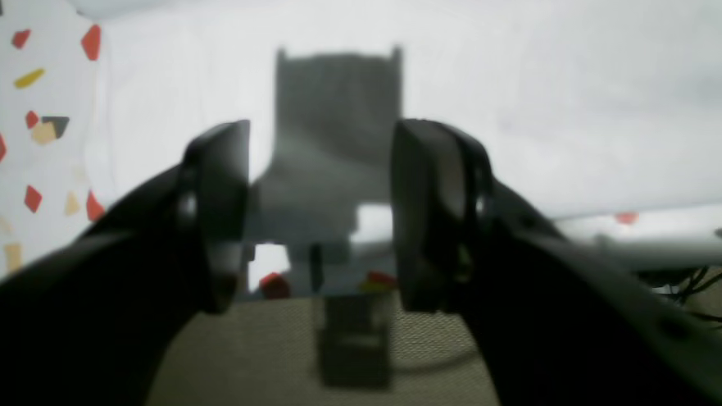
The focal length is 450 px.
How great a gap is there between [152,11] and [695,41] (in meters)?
0.147

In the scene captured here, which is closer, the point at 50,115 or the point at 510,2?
the point at 510,2

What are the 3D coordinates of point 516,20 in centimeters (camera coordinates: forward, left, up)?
(11.4, -3.9, 4.6)

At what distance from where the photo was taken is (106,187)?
148mm

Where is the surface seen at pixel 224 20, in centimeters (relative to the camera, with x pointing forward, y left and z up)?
(13.1, 4.2, 5.5)

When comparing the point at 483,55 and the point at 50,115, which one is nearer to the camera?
the point at 483,55

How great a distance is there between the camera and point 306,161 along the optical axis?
0.132m

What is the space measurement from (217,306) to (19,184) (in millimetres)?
120

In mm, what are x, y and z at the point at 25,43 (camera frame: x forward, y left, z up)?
(147, 119, 56)

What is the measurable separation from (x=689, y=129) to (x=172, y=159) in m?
0.142

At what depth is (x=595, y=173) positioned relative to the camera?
0.369 feet

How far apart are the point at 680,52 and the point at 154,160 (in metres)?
0.148

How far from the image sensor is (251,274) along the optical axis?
141 mm

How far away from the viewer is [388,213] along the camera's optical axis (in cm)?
12.9

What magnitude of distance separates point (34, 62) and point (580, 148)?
0.580 ft

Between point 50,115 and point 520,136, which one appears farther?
point 50,115

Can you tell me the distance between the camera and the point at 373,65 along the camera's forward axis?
12.4 centimetres

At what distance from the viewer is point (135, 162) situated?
5.68 inches

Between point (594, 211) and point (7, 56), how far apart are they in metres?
0.196

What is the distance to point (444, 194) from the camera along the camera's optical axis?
80 mm

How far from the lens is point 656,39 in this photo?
10.7 cm
